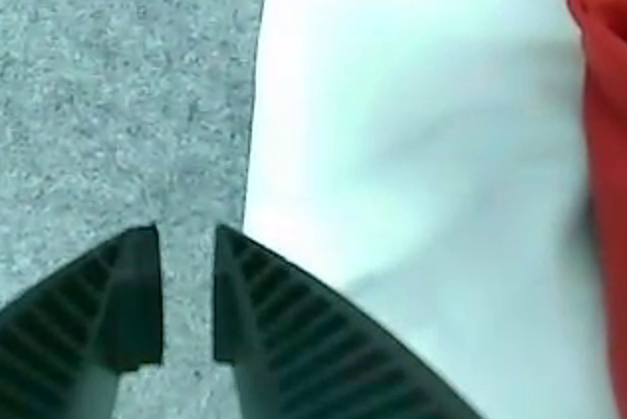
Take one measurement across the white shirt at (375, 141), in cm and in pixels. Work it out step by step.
Physical span ≈ 6.3 cm
Edge pixels: (251, 157), (578, 116)
Apparent span = √((578 − 251)² + (157 − 116)²) = 330 px
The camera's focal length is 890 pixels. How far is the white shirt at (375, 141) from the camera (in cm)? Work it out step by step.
Depth = focal length × physical span ÷ apparent span = 890 × 6.3 ÷ 330 = 17.0 cm
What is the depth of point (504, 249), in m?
0.15
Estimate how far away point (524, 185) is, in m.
0.15
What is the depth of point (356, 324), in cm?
10.8
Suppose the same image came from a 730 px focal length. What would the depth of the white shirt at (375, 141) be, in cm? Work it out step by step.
Depth = focal length × physical span ÷ apparent span = 730 × 6.3 ÷ 330 = 13.9 cm
